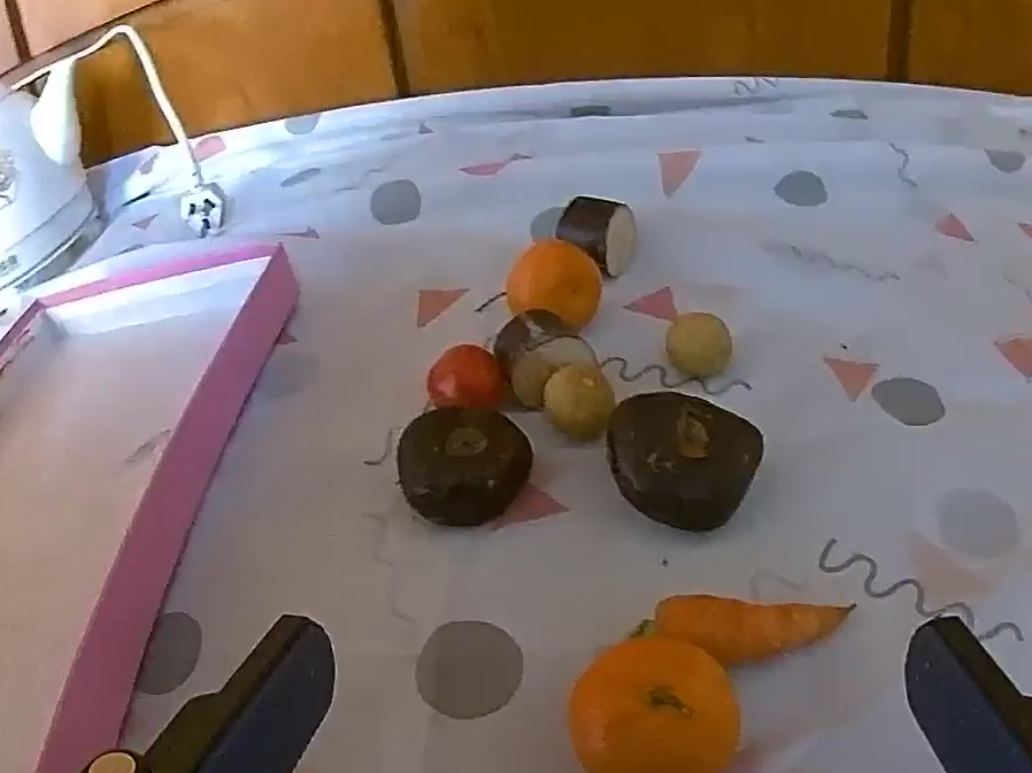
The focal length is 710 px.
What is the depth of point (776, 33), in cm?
47.0
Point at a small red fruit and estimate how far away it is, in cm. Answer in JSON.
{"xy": [463, 379], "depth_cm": 25.0}
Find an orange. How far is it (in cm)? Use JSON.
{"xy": [655, 716], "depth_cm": 14.0}
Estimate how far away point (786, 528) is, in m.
0.217
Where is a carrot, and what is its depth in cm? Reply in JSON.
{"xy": [738, 633], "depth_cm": 17.3}
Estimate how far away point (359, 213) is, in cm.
38.3
